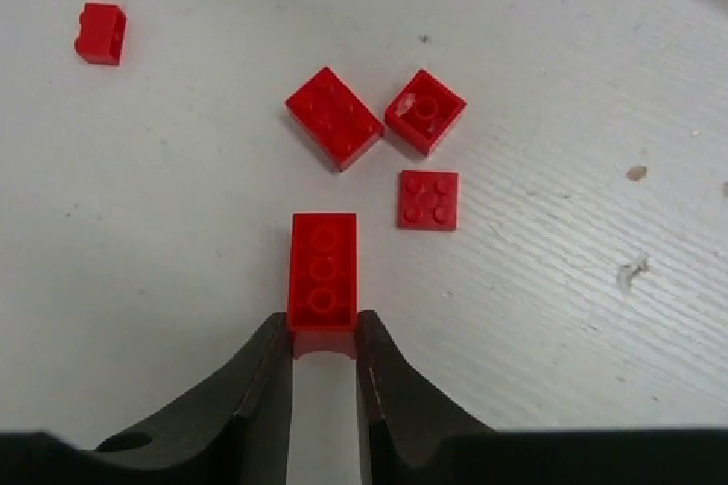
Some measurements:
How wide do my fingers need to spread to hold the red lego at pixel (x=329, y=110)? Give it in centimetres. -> 1.6cm
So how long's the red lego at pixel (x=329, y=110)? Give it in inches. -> 1.0in
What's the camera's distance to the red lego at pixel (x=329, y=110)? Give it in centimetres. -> 16.4cm
